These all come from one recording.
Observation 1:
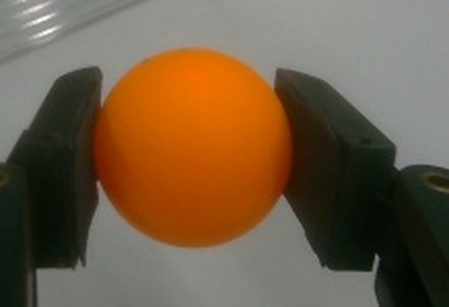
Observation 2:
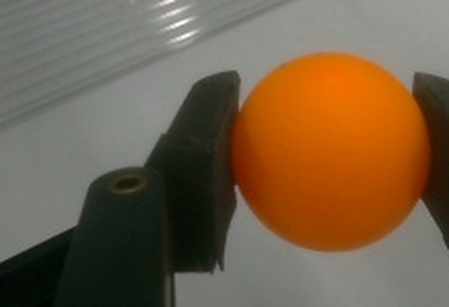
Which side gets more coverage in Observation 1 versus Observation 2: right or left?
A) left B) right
B) right
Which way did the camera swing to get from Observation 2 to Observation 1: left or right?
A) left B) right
B) right
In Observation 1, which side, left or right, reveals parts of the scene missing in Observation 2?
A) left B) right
B) right
